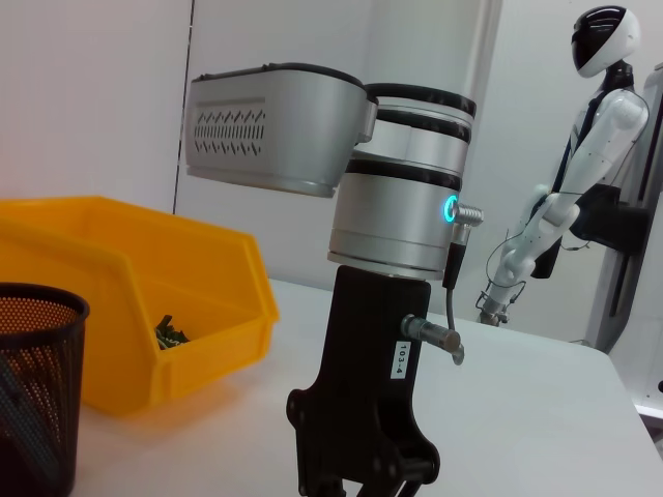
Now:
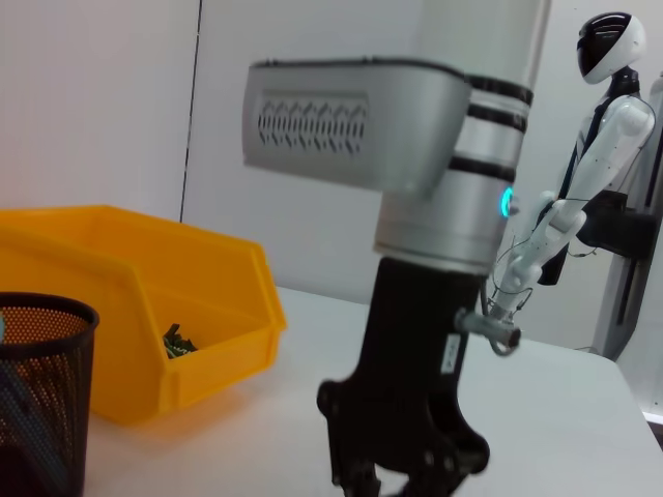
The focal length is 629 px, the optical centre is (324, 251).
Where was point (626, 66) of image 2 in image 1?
[620, 60]
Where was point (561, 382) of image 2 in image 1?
[553, 374]
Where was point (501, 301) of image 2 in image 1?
[495, 295]
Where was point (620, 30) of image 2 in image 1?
[614, 24]
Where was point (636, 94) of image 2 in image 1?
[630, 88]
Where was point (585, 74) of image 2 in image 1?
[580, 67]
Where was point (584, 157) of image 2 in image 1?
[578, 151]
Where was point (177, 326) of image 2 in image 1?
[170, 318]
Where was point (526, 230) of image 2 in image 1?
[520, 224]
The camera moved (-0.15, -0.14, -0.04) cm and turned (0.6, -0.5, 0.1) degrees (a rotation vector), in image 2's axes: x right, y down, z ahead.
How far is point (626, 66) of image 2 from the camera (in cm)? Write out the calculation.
Match in image 1: (620, 60)
Lens distortion: small
Corrected for the turn = (620, 60) rotated by (-0.6, 0.5, -0.1) degrees = (625, 66)
Disparity in x = 625 - 626 = -1 px, too small to triangulate
Depth by eye ≈ 188.1 cm
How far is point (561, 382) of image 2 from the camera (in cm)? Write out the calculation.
Match in image 1: (553, 374)
Lens distortion: small
Corrected for the turn = (553, 374) rotated by (-0.6, 0.5, -0.1) degrees = (560, 381)
Disparity in x = 560 - 561 = -1 px, too small to triangulate
Depth by eye ≈ 63.8 cm
